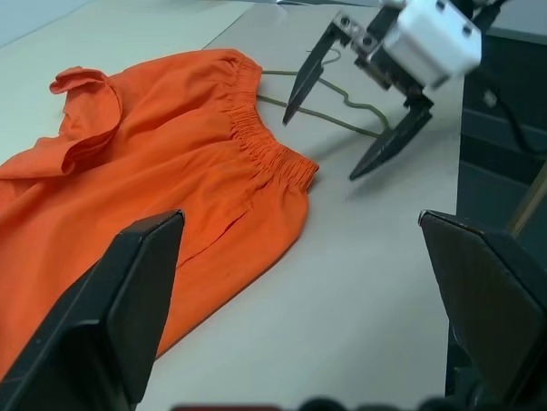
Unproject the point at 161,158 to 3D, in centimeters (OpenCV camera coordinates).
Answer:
(-10.8, -4.6, 34.1)

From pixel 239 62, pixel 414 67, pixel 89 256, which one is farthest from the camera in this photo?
pixel 239 62

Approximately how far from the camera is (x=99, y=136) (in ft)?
1.105

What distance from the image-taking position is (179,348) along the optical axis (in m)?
0.232

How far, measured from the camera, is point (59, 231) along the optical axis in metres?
0.285

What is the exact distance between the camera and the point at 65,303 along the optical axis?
6.2cm

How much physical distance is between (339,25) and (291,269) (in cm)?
18.1

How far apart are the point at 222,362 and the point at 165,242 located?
16.4 centimetres

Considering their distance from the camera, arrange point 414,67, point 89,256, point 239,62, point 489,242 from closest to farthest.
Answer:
point 489,242
point 414,67
point 89,256
point 239,62

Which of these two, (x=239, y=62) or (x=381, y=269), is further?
(x=239, y=62)

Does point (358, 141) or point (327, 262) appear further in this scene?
point (358, 141)

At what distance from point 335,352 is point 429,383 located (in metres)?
0.055

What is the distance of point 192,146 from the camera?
1.151ft

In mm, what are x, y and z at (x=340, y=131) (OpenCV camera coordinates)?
(70, -78, 375)

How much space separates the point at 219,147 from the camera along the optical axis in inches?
13.52

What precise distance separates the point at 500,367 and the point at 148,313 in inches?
2.85

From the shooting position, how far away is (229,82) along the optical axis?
0.429m

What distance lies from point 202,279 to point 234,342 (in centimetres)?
5.0

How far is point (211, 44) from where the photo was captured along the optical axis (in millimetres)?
561

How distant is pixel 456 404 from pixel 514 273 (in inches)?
1.14

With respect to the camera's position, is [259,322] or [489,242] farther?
[259,322]

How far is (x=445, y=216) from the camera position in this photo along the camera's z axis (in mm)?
96

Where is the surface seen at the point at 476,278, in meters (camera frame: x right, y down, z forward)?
(0.045, 0.016, 0.078)
